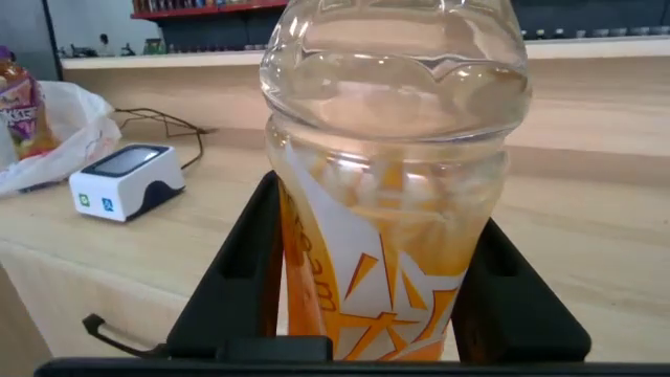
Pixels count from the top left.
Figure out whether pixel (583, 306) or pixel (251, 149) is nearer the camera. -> pixel (583, 306)
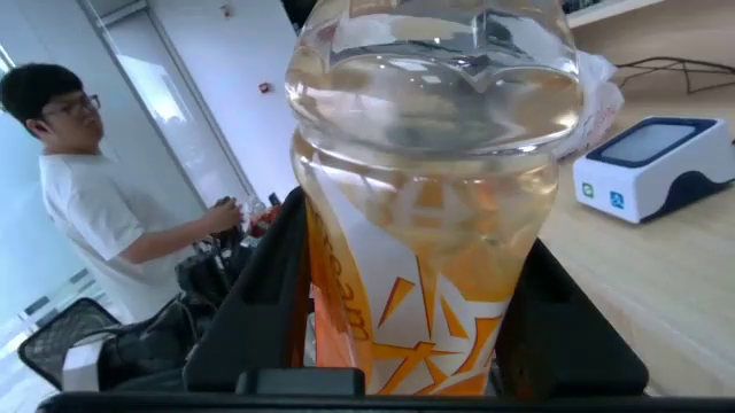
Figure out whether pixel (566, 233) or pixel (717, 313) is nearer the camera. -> pixel (717, 313)
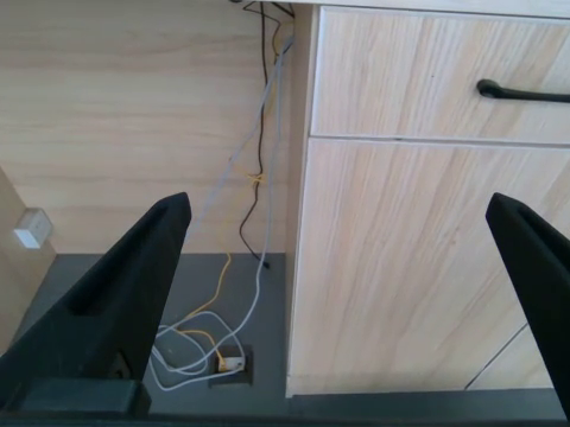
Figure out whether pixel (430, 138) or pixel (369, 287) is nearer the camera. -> pixel (430, 138)
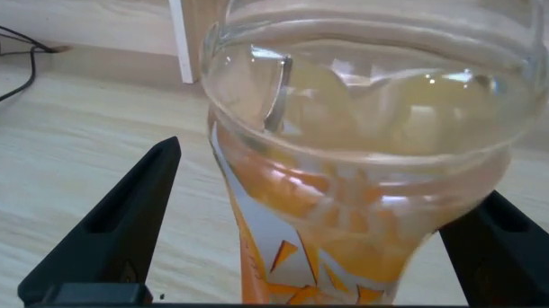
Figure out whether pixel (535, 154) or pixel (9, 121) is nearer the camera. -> pixel (535, 154)
